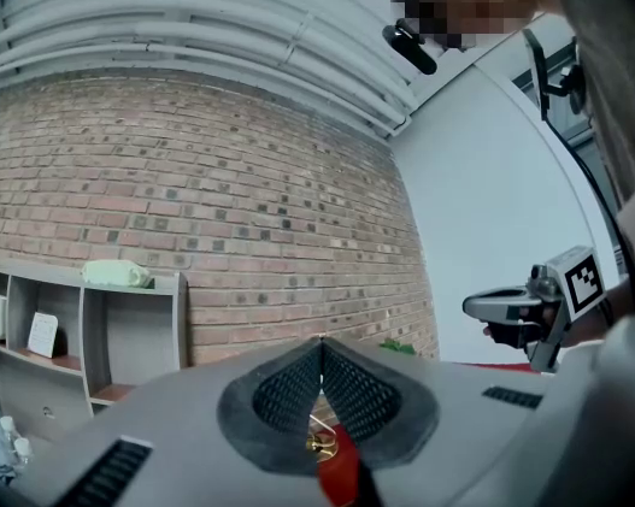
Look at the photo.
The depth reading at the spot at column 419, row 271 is one hundred sixteen centimetres.
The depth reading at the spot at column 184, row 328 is forty-four centimetres.
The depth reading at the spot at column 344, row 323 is seventy-five centimetres.
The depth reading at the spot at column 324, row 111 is one hundred eighteen centimetres.
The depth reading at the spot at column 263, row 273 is sixty-four centimetres.
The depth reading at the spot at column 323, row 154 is ninety-nine centimetres.
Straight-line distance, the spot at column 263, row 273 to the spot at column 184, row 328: thirty-one centimetres.
